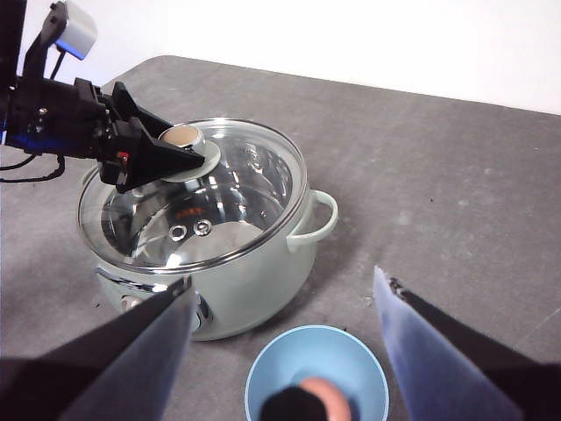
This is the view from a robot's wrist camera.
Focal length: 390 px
(1) What's the distance from my viewpoint to the point at (46, 240)?
A: 13.6 centimeters B: 6.6 centimeters C: 27.9 centimeters D: 57.5 centimeters
Solution: D
(2) What's the distance from my viewpoint to the point at (452, 147)?
A: 63.7 centimeters B: 37.8 centimeters
Solution: A
(3) What's the distance from my viewpoint to the point at (547, 287)?
A: 44.1 centimeters B: 24.3 centimeters
Solution: A
(4) What's the distance from my viewpoint to the point at (114, 328)?
A: 21.4 centimeters B: 9.0 centimeters C: 33.0 centimeters D: 13.9 centimeters
Solution: B
(5) What's the distance from my viewpoint to the point at (68, 32)?
A: 30.7 centimeters B: 18.8 centimeters
Solution: A
(6) What's the distance from my viewpoint to the point at (328, 161)?
A: 64.7 centimeters B: 126.6 centimeters
Solution: A
(7) Estimate the distance from the camera to the point at (399, 228).
A: 251.8 centimeters B: 52.9 centimeters C: 149.7 centimeters D: 89.0 centimeters
Solution: B
(8) What is the Euclidean distance between the point at (46, 240) and the point at (547, 287)?
A: 95.9 centimeters B: 65.3 centimeters
Solution: B
